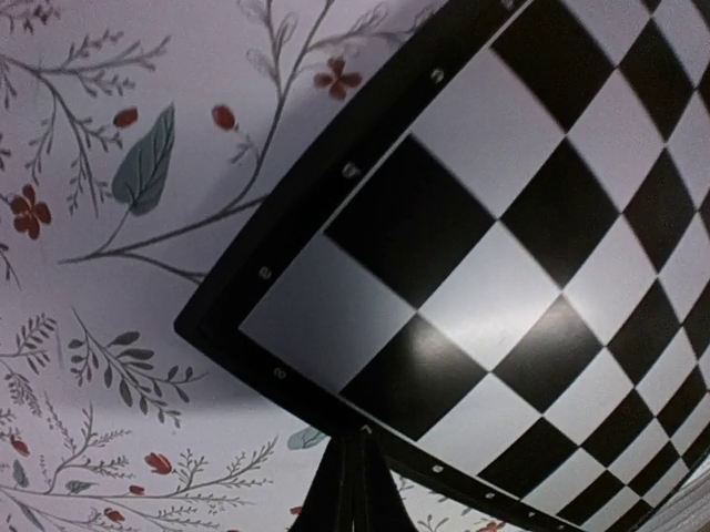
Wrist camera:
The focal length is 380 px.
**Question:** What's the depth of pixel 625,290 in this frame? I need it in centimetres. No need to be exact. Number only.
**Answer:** 10

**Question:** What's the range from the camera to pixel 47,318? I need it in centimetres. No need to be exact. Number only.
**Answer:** 10

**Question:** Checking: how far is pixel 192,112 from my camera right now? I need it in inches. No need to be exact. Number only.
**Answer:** 4

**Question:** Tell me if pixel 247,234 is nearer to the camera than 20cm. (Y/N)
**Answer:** Y

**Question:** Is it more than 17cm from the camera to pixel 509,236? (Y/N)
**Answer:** N

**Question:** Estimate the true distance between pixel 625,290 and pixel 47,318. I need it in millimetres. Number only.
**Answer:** 197

